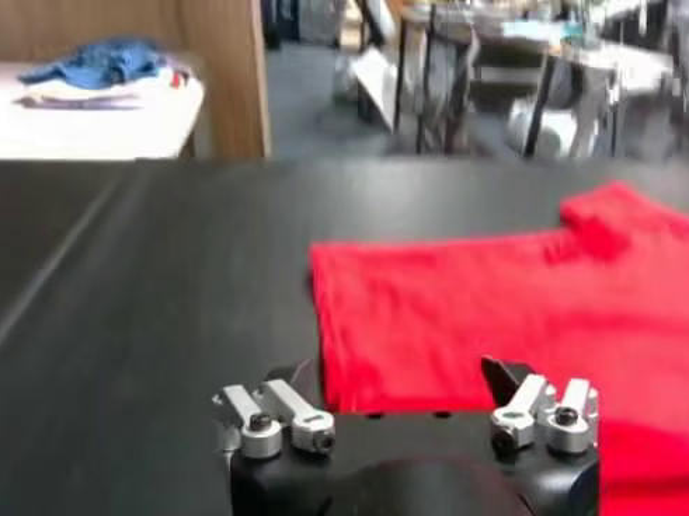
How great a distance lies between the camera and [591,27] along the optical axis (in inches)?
91.18

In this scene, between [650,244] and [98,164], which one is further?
[98,164]

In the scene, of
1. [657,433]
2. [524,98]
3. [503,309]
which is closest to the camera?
[657,433]

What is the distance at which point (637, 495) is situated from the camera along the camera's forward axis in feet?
0.831

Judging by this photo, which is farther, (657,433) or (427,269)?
(427,269)

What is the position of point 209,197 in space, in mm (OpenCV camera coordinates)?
(-158, -72, 562)

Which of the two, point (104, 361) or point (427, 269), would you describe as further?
point (427, 269)

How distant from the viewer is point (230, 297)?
1.331ft

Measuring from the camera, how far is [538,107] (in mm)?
2349

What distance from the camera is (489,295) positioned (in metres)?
0.407

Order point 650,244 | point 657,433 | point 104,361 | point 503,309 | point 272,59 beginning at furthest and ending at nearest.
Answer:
point 272,59 > point 650,244 > point 503,309 > point 104,361 > point 657,433

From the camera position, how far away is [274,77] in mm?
4289

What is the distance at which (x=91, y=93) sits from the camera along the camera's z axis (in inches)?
32.63

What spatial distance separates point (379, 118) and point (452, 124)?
45.71 inches

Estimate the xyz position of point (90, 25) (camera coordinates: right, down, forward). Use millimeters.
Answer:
(-647, -594, 1229)

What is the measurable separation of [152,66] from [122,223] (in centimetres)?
51.2

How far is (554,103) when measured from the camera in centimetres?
290.4

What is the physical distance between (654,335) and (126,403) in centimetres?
40.6

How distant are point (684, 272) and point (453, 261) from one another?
24.1cm

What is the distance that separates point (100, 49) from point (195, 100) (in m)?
0.198

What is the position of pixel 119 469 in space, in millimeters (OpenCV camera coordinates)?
(-127, 120, 271)

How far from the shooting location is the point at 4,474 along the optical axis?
0.269 metres

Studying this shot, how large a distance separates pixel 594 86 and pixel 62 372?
190.5 centimetres
